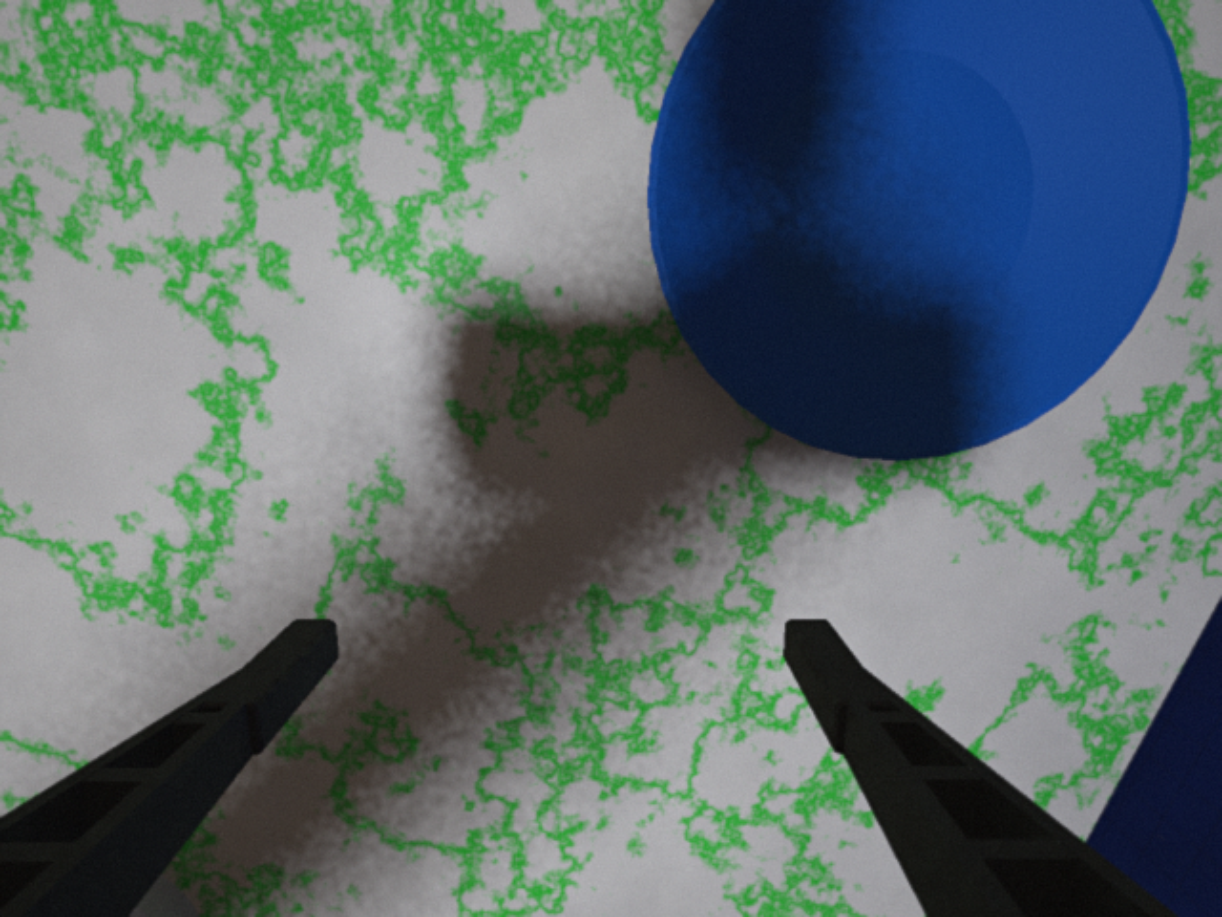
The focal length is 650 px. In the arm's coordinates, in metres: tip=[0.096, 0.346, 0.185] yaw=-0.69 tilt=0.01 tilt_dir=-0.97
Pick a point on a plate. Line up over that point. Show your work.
Plate: at (915, 209)
Going straight down, the gripper lands at: (581, 491)
Gap right in the image ≈ 0.128 m
Gap up in the image ≈ 0.110 m
Image right, in the arm's axes = (cos(yaw), sin(yaw)) = (cos(-0.69), sin(-0.69)) = (0.771, -0.637)
Image up, in the arm's axes = (-sin(yaw), cos(yaw)) = (0.637, 0.771)
Move = gap right · image right + gap up · image up = 0.128 · (0.771, -0.637) + 0.110 · (0.637, 0.771) = (0.169, 0.003) m
New position = tip + move = (0.096, 0.346) + (0.169, 0.003) = (0.265, 0.349) m
Length of the move = √(0.169² + 0.003²) = 0.169 m
Lined up already (within 0.02 m)? 0.169 ≥ 0.02, so no
